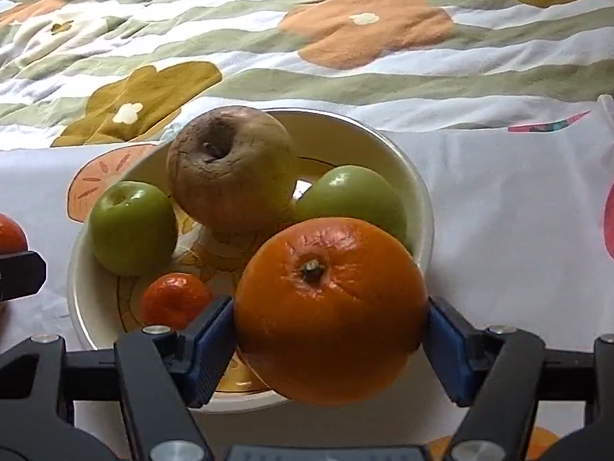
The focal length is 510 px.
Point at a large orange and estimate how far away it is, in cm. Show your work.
Pixel: (332, 296)
Endpoints: (234, 311), (426, 311)
Size in the image = 426 − 234 = 192 px
Actual size ≈ 4.9 cm
Distance from the camera = focal length × actual size / size in the image = 510 × 4.9 / 192 = 13.0 cm
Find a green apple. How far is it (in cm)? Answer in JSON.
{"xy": [133, 225], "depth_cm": 26.0}
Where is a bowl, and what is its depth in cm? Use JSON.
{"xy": [99, 296], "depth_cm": 26.4}
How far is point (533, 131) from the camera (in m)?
0.331
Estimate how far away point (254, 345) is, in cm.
12.3
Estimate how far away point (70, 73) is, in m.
0.922
